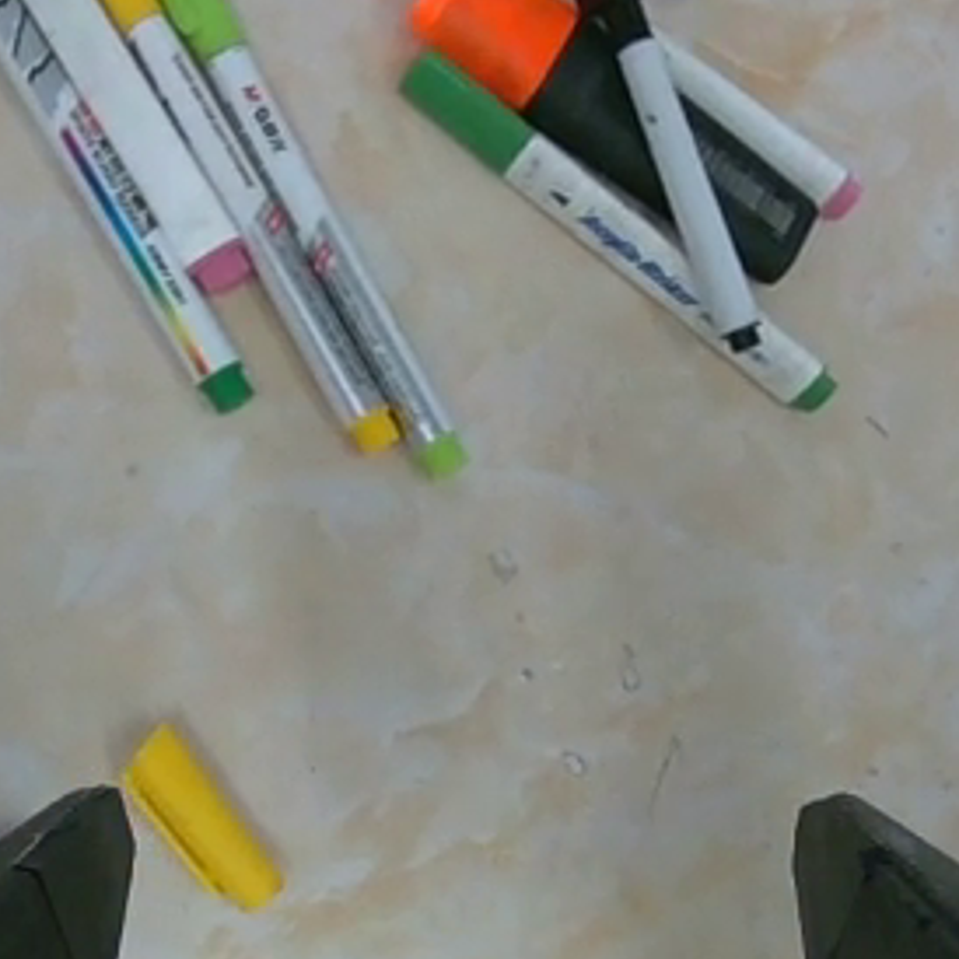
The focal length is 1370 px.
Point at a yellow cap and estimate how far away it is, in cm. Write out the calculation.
Pixel: (201, 817)
Opposite edges: (138, 742), (269, 902)
Size in pixels = sqrt((269 - 138)**2 + (902 - 742)**2) = 207 px
Physical size ~ 4.2 cm
Distance = focal length * physical size / size in pixels = 1370 * 4.2 / 207 = 27.8 cm
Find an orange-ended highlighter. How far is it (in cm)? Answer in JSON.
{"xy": [495, 29], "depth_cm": 29.8}
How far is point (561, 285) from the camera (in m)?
0.316
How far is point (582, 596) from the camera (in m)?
0.313
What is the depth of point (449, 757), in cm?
30.1
